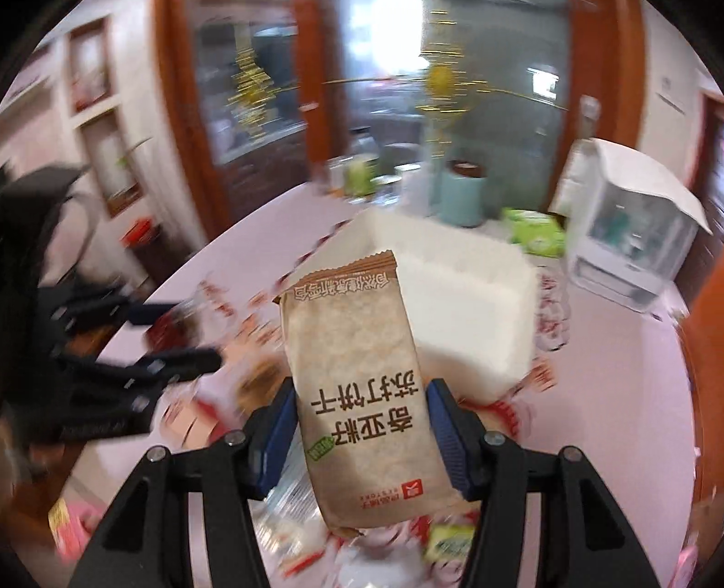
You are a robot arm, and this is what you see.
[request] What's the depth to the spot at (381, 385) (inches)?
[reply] Close to 4.2 inches.
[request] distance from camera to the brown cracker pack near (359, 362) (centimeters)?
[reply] Close to 10.9 centimeters.
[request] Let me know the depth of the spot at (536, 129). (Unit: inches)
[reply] Close to 18.2 inches.
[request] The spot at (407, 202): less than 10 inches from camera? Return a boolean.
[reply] false
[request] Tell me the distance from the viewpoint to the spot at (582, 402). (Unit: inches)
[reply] The depth is 11.2 inches.
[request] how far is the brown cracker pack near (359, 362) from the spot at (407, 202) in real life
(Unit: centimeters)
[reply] It comes to 59.8 centimeters.
